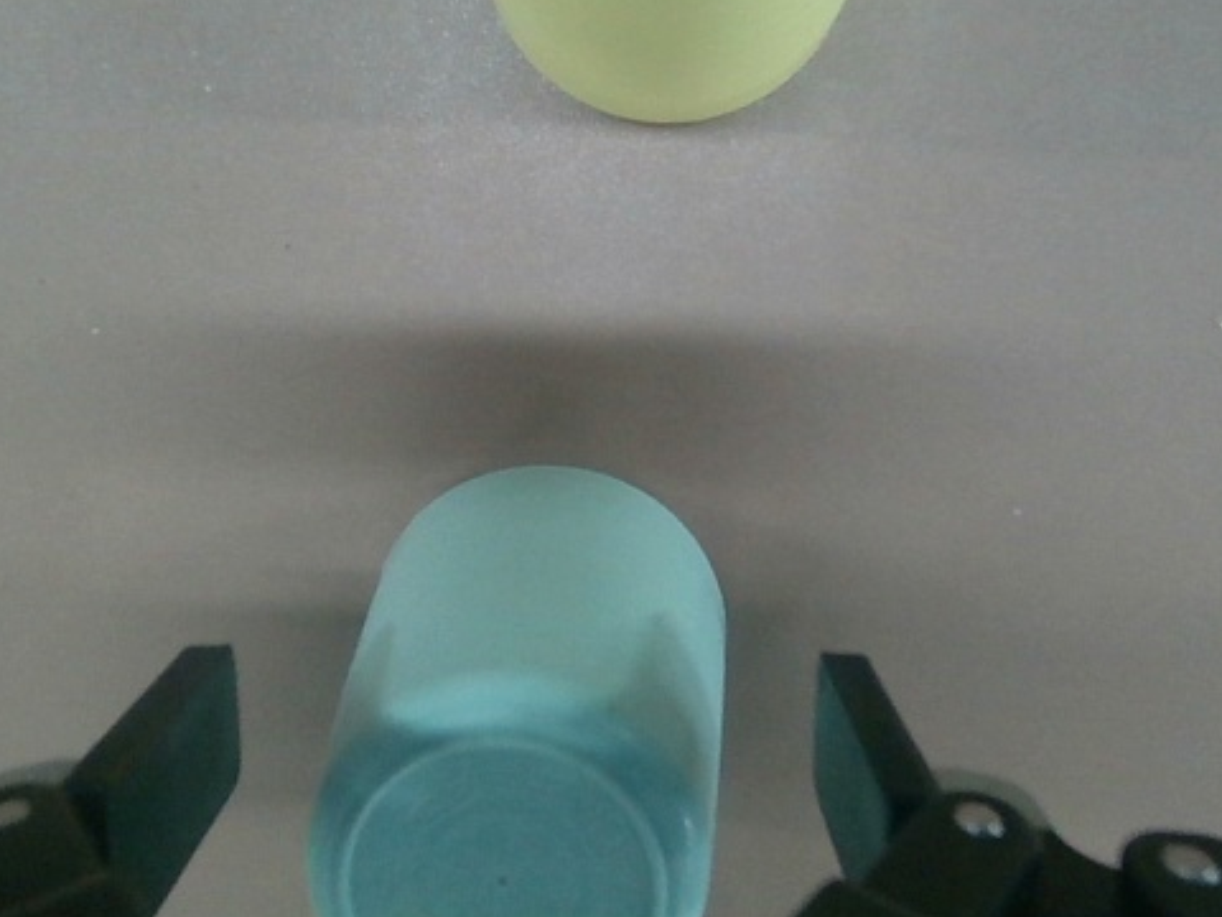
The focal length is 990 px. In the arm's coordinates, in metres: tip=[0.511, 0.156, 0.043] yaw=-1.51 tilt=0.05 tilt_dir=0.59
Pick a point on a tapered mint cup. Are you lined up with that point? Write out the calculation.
Tapered mint cup: at (525, 709)
Going straight down, the gripper lands at: (537, 678)
Gap right in the picture ≈ 0.002 m
Gap up in the picture ≈ 0.011 m, ignoring height (the point only appears below the landing spot because of the viewpoint)
Picture right, in the arm's axes = (cos(yaw), sin(yaw)) = (cos(-1.51), sin(-1.51)) = (0.061, -0.998)
Picture up, in the arm's axes = (-sin(yaw), cos(yaw)) = (0.998, 0.061)
Move = gap right * picture right + gap up * picture up = 0.002 * (0.061, -0.998) + 0.011 * (0.998, 0.061) = (0.011, -0.001) m
Goal = tip + move = (0.511, 0.156) + (0.011, -0.001) = (0.522, 0.155) m
Distance to move = sqrt(0.011^2 + (-0.001)^2) = 0.011 m
Lined up (within 0.02 m)? 0.011 < 0.02, so yes
